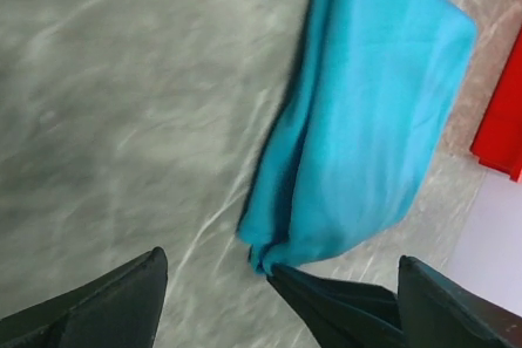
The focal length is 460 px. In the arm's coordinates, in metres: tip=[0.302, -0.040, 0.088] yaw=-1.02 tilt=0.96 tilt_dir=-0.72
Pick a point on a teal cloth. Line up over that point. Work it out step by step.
Teal cloth: at (387, 47)
Going straight down, the gripper lands at: (126, 180)
Gap right in the picture ~ 0.176 m
Gap up in the picture ~ 0.017 m
Picture right, in the arm's axes = (cos(yaw), sin(yaw)) = (cos(-1.02), sin(-1.02)) = (0.523, -0.852)
Picture up, in the arm's axes = (-sin(yaw), cos(yaw)) = (0.852, 0.523)
Move = gap right * picture right + gap up * picture up = 0.176 * (0.523, -0.852) + 0.017 * (0.852, 0.523) = (0.107, -0.141) m
New position = tip + move = (0.302, -0.040) + (0.107, -0.141) = (0.409, -0.181) m
Length of the move = sqrt(0.107**2 + (-0.141)**2) = 0.177 m
Lined up before moving (within 0.02 m)? 0.177 >= 0.02, so no
